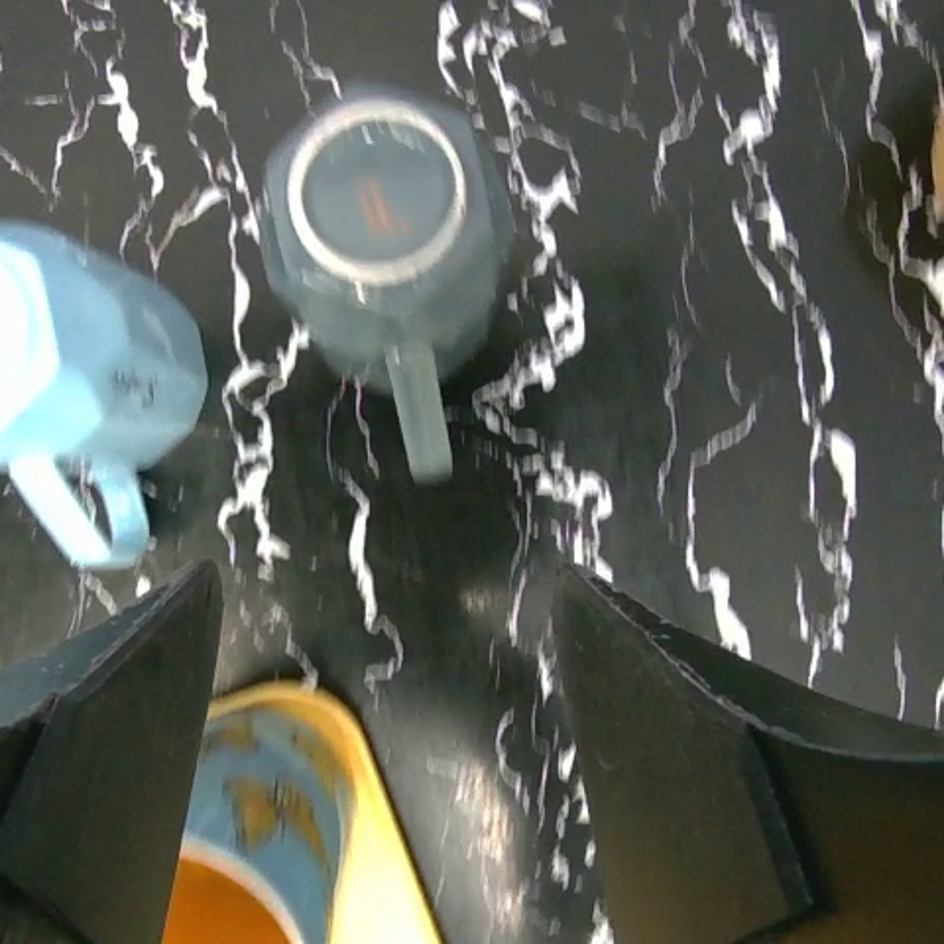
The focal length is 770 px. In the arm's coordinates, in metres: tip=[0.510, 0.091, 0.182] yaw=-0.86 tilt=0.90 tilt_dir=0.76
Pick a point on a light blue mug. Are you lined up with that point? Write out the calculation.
Light blue mug: pixel (16, 349)
Where the gripper would land if lowered vertically: (414, 537)
Offset right in the image ≈ -0.106 m
Offset up in the image ≈ 0.058 m
Image right, in the arm's axes = (cos(yaw), sin(yaw)) = (cos(-0.86), sin(-0.86)) = (0.652, -0.758)
Image up, in the arm's axes = (-sin(yaw), cos(yaw)) = (0.758, 0.652)
Move = offset right · image right + offset up · image up = -0.106 · (0.652, -0.758) + 0.058 · (0.758, 0.652) = (-0.025, 0.118) m
Goal = tip + move = (0.510, 0.091) + (-0.025, 0.118) = (0.485, 0.209) m
Length of the move = √((-0.025)² + 0.118²) = 0.121 m
Lined up (within 0.02 m)? 0.121 ≥ 0.02, so no
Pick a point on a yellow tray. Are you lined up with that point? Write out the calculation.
Yellow tray: pixel (378, 899)
Where the gripper would land if lowered vertically: (414, 537)
Offset right in the image ≈ -0.016 m
Offset up in the image ≈ -0.149 m
Image right, in the arm's axes = (cos(yaw), sin(yaw)) = (cos(-0.86), sin(-0.86)) = (0.652, -0.758)
Image up, in the arm's axes = (-sin(yaw), cos(yaw)) = (0.758, 0.652)
Move = offset right · image right + offset up · image up = -0.016 · (0.652, -0.758) + (-0.149) · (0.758, 0.652) = (-0.123, -0.085) m
Goal = tip + move = (0.510, 0.091) + (-0.123, -0.085) = (0.387, 0.006) m
Length of the move = √((-0.123)² + (-0.085)²) = 0.150 m
Lined up (within 0.02 m)? 0.150 ≥ 0.02, so no
